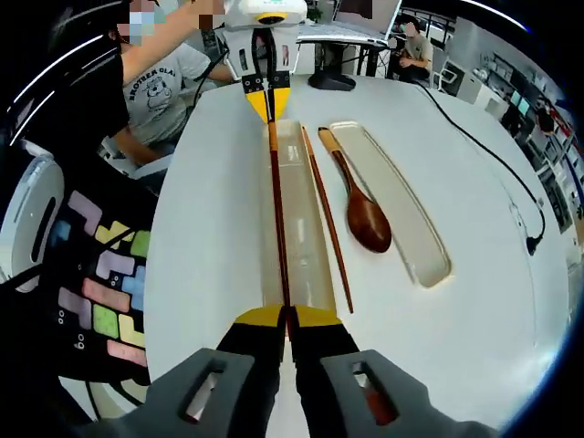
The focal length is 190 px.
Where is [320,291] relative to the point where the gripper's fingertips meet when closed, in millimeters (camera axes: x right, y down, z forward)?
(14, 3, 18)

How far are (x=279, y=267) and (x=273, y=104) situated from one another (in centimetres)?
18.1

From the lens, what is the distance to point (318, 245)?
16.6cm

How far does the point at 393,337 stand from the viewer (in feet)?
0.398

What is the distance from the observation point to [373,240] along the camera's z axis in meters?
0.151

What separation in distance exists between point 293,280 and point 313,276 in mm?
17

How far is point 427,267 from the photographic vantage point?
5.77 inches

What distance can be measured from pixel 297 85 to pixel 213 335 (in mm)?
437

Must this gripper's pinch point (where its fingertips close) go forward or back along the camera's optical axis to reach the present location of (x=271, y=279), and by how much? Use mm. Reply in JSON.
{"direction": "forward", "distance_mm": 25}

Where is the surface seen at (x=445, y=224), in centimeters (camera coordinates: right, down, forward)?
(17.9, 0.6, 16.7)

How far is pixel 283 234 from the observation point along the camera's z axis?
0.519 feet

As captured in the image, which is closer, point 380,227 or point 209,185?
point 380,227

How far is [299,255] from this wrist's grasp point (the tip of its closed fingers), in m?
0.043

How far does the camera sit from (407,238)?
0.535 ft

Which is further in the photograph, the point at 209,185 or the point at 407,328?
the point at 209,185

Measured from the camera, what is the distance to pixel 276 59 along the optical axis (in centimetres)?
16.0

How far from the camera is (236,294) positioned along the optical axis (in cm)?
14.9

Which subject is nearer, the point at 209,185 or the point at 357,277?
the point at 357,277

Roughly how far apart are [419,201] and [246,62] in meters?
0.244

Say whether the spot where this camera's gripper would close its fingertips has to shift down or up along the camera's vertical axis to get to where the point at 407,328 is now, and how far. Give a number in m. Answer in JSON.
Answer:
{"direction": "down", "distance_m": 0.039}

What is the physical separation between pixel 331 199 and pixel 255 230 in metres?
0.080

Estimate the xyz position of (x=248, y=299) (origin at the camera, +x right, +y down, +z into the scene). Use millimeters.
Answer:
(-34, 67, 147)

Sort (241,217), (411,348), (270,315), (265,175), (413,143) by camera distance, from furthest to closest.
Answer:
1. (413,143)
2. (265,175)
3. (241,217)
4. (411,348)
5. (270,315)

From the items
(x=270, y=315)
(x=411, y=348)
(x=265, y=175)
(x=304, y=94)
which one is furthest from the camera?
(x=304, y=94)

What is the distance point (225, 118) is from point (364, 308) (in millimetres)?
331

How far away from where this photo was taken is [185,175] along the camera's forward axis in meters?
0.221

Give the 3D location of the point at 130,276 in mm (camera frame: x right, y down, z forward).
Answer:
(-198, 72, 170)
